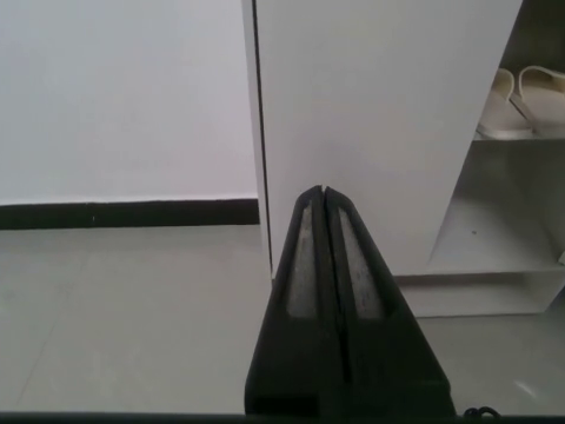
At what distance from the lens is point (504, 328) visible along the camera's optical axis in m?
0.67

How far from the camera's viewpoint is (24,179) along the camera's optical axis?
2.561ft

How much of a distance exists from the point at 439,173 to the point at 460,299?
0.34m

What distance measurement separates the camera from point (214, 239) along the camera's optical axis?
824mm

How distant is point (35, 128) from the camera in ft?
2.33

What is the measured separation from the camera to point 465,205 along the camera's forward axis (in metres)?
0.69

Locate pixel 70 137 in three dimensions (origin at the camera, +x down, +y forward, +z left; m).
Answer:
(-0.138, 0.720, 0.392)

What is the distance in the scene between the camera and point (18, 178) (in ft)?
2.55

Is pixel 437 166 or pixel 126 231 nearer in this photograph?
pixel 437 166

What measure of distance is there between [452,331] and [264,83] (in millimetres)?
550

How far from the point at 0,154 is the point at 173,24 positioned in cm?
43.7

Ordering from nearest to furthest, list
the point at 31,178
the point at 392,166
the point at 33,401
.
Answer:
1. the point at 392,166
2. the point at 33,401
3. the point at 31,178

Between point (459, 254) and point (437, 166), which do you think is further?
point (459, 254)

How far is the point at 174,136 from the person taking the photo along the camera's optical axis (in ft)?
2.37

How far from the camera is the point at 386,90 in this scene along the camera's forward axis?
38.7 centimetres

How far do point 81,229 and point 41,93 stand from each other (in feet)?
1.00

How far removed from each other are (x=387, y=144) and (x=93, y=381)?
582 mm

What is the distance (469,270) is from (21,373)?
0.74 m

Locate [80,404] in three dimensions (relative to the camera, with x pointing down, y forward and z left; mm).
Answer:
(297, 594, 311)

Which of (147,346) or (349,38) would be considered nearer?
(349,38)

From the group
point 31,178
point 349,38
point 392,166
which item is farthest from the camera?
point 31,178

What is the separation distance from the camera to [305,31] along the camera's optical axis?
0.34 m

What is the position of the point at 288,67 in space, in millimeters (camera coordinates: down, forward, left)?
(-136, 365, -6)
